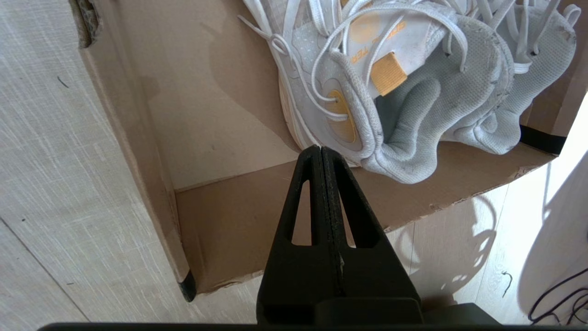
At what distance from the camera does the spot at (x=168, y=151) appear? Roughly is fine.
Approximately 26 cm.
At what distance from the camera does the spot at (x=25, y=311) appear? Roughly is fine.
Approximately 27 cm.
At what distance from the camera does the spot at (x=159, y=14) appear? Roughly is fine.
Approximately 22 cm.
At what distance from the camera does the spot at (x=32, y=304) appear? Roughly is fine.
Approximately 27 cm.
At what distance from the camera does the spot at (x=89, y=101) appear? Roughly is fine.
Approximately 23 cm.
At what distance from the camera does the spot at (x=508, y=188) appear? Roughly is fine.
Approximately 50 cm.
